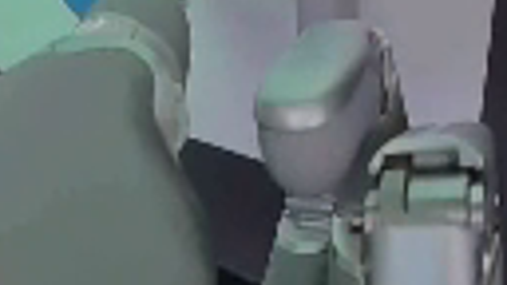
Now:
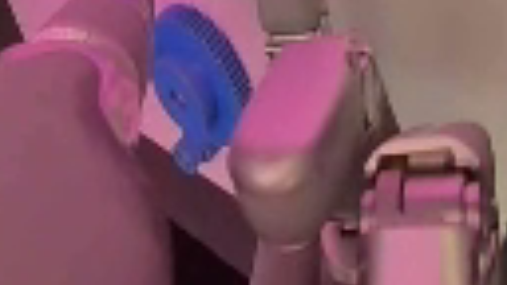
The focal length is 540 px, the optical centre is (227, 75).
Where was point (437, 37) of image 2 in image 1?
out of view
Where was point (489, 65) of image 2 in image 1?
out of view
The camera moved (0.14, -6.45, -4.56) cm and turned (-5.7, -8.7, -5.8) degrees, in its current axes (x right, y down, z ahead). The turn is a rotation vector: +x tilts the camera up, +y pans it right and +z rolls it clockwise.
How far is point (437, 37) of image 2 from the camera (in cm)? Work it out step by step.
Match in image 1: out of view, so can't triangulate
Estimated depth ≈ 15.8 cm
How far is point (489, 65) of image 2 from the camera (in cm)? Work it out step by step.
Match in image 1: out of view, so can't triangulate
Estimated depth ≈ 15.0 cm
